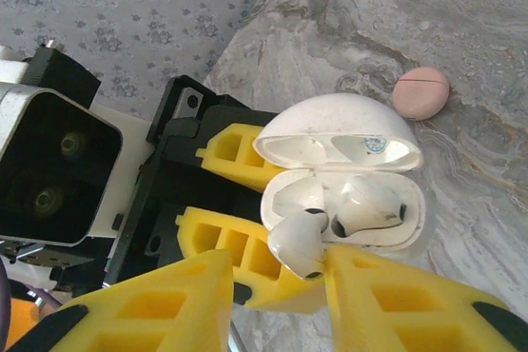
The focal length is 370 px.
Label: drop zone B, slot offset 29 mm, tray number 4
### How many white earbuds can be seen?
Two earbuds

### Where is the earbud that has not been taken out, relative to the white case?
It is sitting in the right side of the open white case.

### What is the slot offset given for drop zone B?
29 mm

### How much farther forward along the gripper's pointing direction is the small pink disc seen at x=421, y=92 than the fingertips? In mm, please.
The small pink disc seen at x=421, y=92 is 232 mm ahead.

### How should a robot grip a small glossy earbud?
Gently, with a light, steady grip

